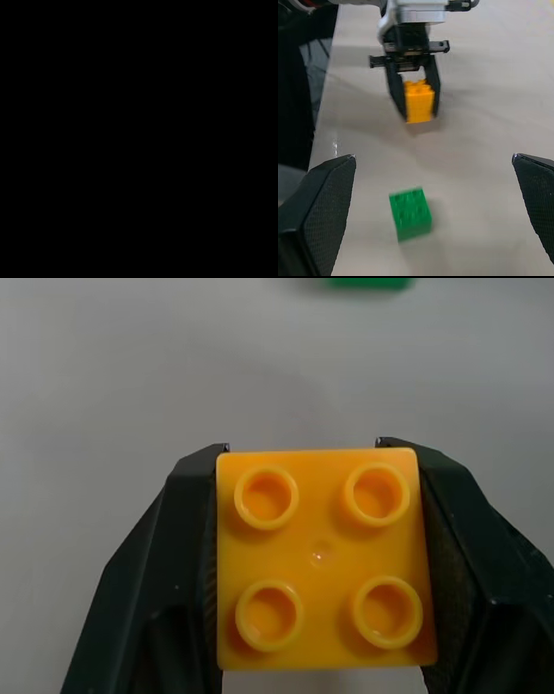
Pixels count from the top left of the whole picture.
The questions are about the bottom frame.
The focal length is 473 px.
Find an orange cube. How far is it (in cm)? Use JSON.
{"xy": [321, 557], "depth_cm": 7.3}
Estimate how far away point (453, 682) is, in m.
0.065
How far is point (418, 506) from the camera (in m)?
0.076
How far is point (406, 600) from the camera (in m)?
0.070
